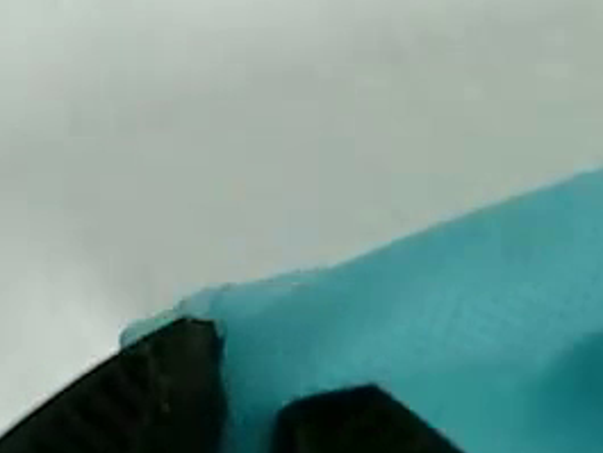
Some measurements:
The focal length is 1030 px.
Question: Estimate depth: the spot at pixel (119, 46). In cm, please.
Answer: 24.1 cm

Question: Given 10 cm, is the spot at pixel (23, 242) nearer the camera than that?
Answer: no

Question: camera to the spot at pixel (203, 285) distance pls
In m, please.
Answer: 0.236 m

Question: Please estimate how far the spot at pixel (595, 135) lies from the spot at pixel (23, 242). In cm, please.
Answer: 13.3 cm

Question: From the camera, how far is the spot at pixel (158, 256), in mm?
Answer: 238 mm

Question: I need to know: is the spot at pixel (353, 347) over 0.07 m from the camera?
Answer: yes

